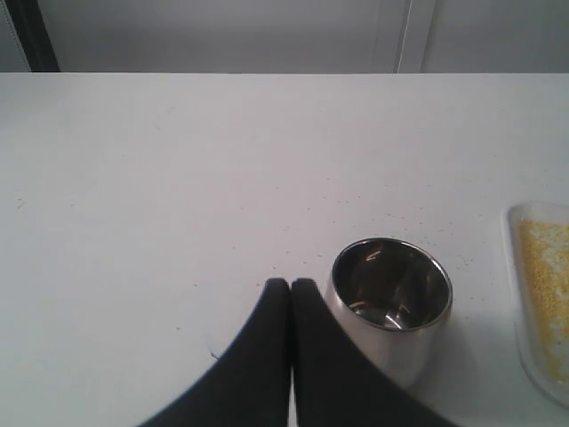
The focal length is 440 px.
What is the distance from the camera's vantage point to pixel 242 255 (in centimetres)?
35.5

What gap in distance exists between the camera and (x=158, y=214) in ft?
1.294

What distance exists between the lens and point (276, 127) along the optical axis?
525mm

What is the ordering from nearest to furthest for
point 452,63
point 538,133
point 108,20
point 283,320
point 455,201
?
point 283,320 < point 455,201 < point 538,133 < point 108,20 < point 452,63

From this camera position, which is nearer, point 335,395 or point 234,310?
point 335,395

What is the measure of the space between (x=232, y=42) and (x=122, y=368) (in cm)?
79.6

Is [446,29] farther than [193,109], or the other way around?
[446,29]

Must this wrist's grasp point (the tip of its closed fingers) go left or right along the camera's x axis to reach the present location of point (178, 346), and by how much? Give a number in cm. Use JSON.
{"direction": "left", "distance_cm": 7.0}

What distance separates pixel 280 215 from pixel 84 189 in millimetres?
192

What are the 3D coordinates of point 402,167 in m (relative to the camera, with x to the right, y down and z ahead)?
(0.125, -0.027, 0.460)

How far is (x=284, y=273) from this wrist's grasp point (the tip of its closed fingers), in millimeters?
222

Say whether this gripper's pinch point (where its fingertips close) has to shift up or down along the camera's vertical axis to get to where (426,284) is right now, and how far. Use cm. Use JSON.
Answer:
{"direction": "down", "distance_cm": 2.2}

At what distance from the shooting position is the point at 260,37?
0.942 m

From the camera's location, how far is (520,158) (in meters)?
0.478

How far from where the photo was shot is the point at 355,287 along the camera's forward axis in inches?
11.29

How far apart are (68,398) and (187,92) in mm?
427

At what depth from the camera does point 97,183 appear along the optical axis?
429mm

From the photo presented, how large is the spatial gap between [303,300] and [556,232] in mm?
359

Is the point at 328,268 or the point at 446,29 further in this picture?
the point at 446,29

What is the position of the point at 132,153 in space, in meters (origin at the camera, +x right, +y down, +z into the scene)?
(-0.163, -0.044, 0.474)

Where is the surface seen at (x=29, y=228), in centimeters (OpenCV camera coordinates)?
(-21.6, 2.9, 37.7)

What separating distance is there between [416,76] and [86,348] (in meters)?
0.563

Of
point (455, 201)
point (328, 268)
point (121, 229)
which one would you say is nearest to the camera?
point (328, 268)

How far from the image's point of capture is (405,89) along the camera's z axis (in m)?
0.617

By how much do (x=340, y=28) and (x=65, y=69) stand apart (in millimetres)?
609

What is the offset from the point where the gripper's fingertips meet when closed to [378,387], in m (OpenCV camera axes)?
(0.013, -0.002, -0.051)

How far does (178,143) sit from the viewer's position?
0.492 meters
